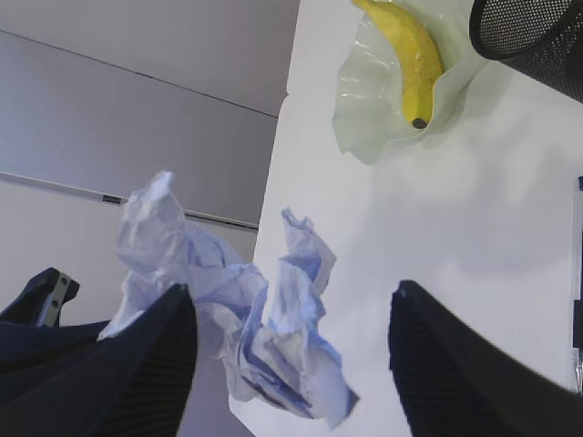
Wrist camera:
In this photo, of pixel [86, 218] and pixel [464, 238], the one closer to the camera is pixel [464, 238].
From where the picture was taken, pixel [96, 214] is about 124.7 cm away.
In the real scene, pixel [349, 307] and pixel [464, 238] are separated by 19.2 cm, point to point.
